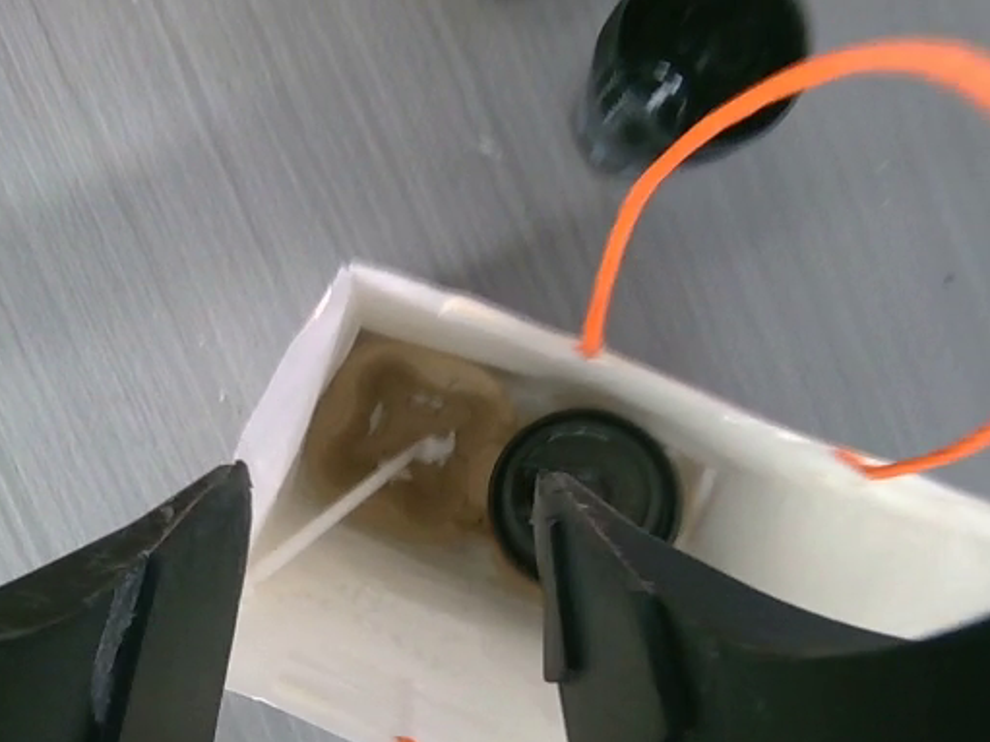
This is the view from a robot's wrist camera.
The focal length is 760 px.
> Relative to the gripper, how far over to the left or right is the black coffee cup near (708, 22)?
right by 15 cm
> Would a 10 cm advance of the TCP along its approach vector fall short of the black coffee cup near (708, 22)? (Y/N)
Y
